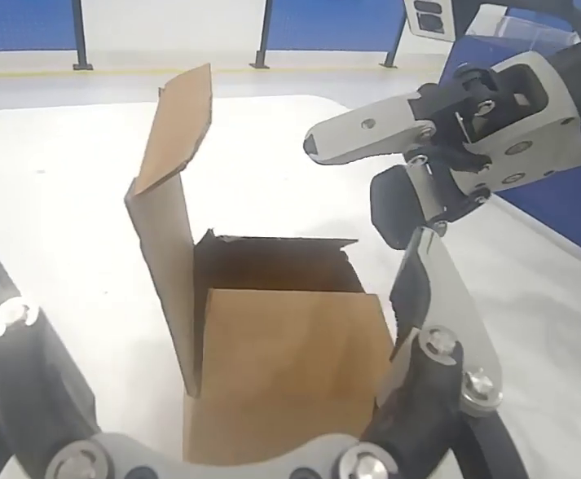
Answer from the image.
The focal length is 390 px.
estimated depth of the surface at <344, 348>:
0.14 m
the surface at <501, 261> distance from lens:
0.38 m
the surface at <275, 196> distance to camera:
0.40 m
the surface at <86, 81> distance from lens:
2.51 m
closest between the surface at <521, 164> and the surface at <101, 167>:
the surface at <521, 164>
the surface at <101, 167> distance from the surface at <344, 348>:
0.34 m
